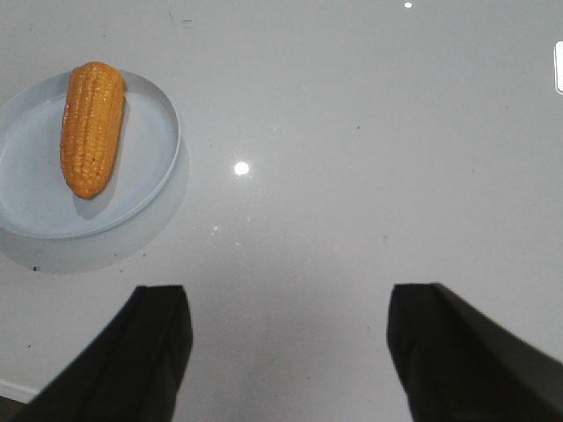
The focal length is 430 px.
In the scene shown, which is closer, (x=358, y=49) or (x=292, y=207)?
(x=292, y=207)

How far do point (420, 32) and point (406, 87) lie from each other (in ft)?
0.267

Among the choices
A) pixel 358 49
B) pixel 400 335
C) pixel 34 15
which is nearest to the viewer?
pixel 400 335

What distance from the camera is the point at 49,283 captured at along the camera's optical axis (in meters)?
0.351

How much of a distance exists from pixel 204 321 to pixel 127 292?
6.7 cm

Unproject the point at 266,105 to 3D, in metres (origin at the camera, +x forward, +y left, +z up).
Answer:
(0.430, 0.012, 0.094)

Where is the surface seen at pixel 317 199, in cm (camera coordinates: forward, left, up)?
(37.8, -3.3, 0.2)

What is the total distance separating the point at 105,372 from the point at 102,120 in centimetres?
34.0

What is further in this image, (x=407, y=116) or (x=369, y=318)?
(x=407, y=116)

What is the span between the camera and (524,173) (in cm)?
38.3

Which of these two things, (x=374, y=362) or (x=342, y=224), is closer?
(x=374, y=362)

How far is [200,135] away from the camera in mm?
415

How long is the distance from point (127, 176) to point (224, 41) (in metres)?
0.188

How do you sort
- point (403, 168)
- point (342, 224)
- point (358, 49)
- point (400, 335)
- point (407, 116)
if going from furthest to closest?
point (358, 49)
point (407, 116)
point (403, 168)
point (342, 224)
point (400, 335)

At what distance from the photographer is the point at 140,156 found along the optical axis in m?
0.405

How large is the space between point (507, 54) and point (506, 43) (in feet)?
0.052

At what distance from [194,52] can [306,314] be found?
0.303 m

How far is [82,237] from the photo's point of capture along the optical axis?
0.368 meters

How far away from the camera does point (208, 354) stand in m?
0.321

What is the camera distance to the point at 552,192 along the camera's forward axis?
0.374 meters

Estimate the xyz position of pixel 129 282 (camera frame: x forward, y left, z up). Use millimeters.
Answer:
(349, 119, -66)

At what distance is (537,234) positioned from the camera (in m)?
0.357

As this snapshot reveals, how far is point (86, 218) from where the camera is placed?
14.78 inches
